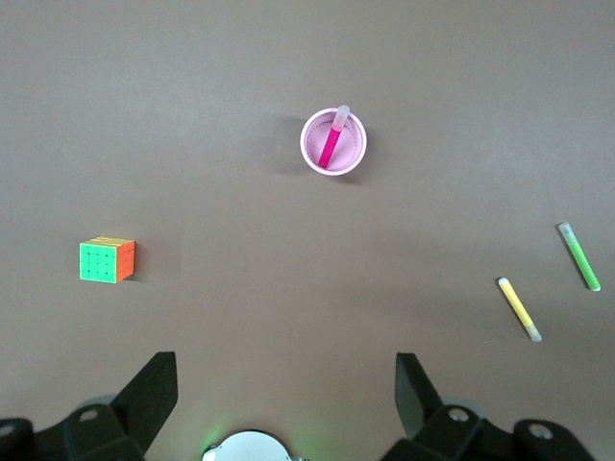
For the jaws to reach the slim magenta-pink marker near (x=332, y=144), they need to travel four centimetres right, sixteen centimetres up and thirty-nine centimetres forward.
